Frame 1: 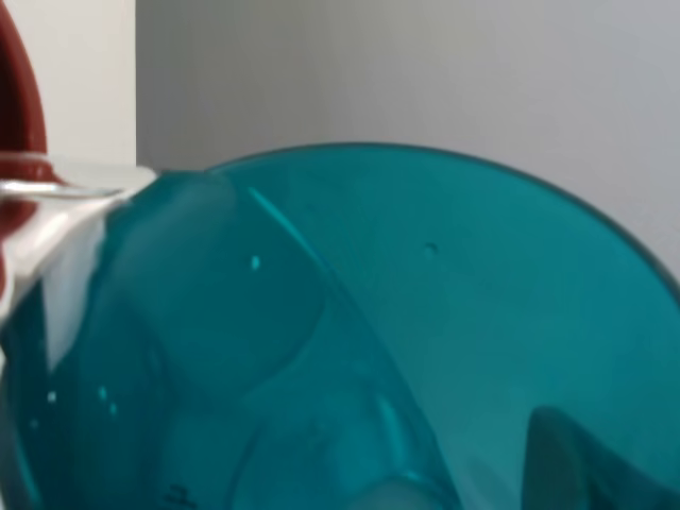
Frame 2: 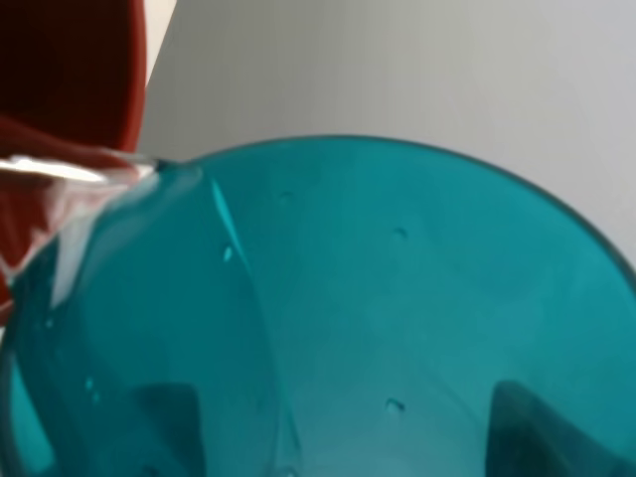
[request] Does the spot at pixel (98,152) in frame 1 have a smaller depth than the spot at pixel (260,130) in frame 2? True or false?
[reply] True
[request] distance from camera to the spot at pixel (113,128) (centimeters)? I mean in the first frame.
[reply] 24.2
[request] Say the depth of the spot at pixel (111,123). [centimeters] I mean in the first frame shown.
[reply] 24.0
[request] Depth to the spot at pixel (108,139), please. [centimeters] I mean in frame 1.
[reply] 24.0
